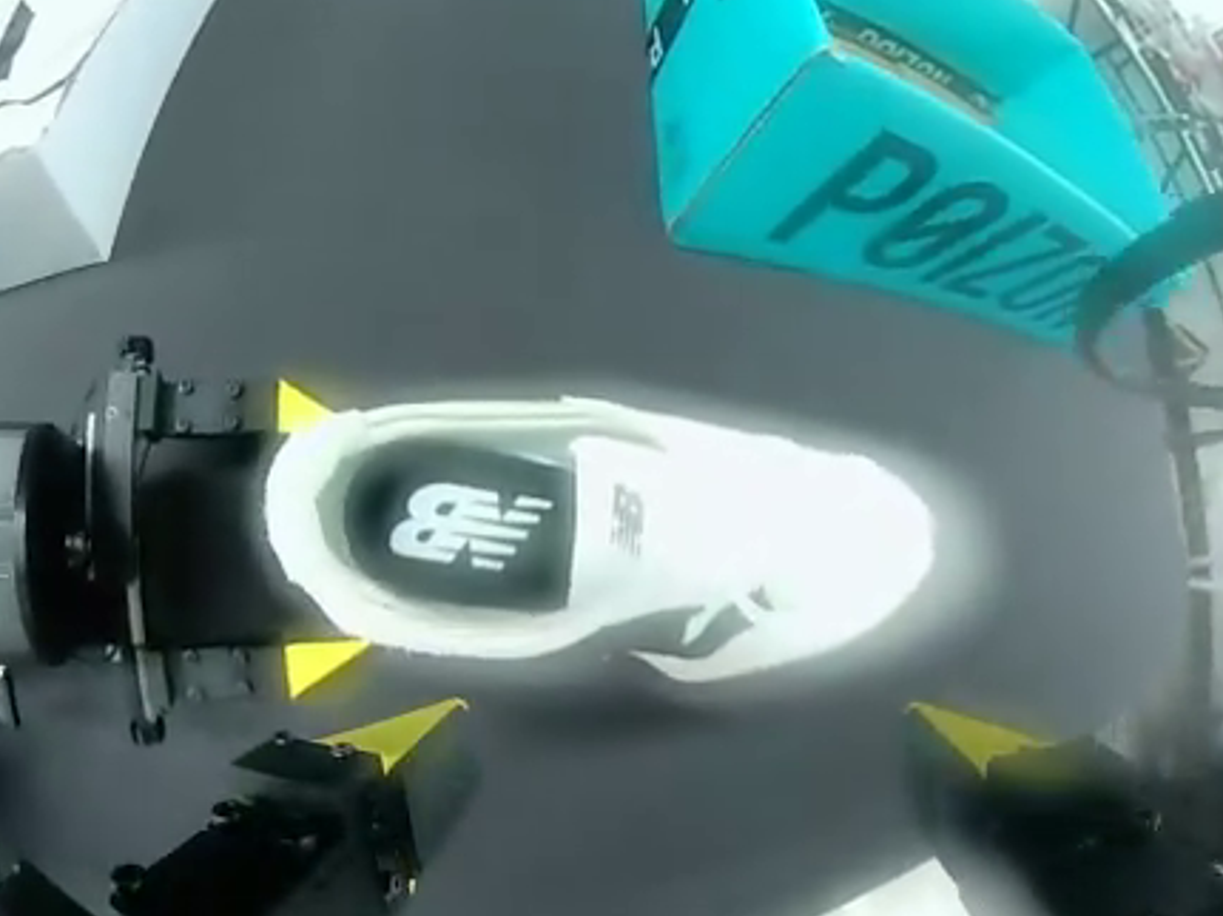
Question: will need to grip the shoe near (x=547, y=524), how wide is it
(a) 119 mm
(b) 77 mm
(c) 184 mm
Answer: (b)

Question: How far back from the lens is the shoe near (x=547, y=524)?
(a) 116 mm
(b) 229 mm
Answer: (b)

